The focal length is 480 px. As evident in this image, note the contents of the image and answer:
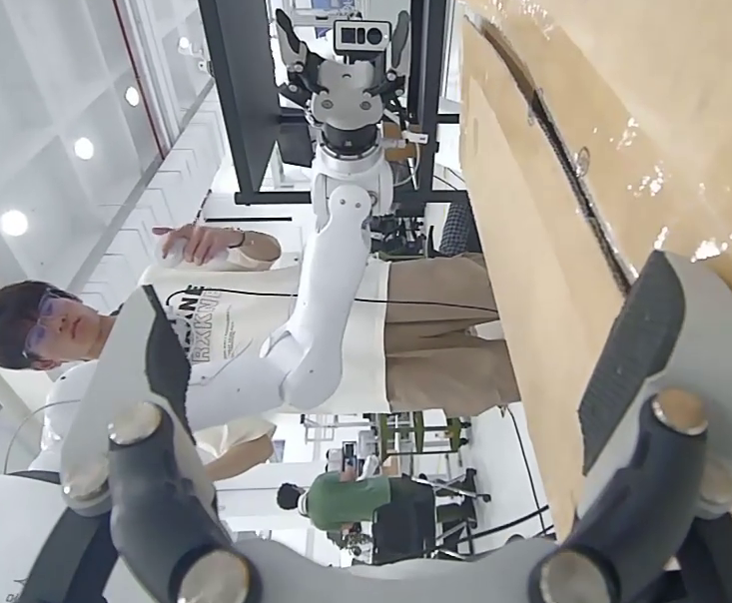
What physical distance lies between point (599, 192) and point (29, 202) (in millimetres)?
5626

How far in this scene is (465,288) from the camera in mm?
1068

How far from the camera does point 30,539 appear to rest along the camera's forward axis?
16.94 inches

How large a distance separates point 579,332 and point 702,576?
0.293 ft

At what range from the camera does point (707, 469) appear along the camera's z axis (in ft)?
0.236

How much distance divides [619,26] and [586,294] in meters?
0.078

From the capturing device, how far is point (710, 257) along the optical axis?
8.3 cm

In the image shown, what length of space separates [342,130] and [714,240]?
1.520 ft

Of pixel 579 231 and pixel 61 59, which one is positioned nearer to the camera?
pixel 579 231

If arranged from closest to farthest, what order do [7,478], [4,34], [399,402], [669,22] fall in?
[669,22]
[7,478]
[399,402]
[4,34]

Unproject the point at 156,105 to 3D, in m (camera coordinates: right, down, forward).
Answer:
(-2.428, -2.214, 5.527)

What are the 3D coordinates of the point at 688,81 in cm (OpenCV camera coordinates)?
(6.4, -4.3, 8.4)

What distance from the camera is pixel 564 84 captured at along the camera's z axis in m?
0.147

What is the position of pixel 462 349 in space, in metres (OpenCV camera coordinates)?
(0.211, 0.114, 1.069)

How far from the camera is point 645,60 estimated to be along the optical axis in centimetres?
9.9

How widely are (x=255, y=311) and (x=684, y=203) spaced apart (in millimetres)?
928

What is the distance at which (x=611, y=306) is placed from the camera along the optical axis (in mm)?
128

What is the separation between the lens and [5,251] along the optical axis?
14.976 feet

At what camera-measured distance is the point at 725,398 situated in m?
0.071

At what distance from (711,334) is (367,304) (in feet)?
3.204

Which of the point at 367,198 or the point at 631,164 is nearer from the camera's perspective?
the point at 631,164

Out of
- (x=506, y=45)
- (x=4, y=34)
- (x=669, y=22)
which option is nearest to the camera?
(x=669, y=22)

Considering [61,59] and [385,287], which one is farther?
[61,59]
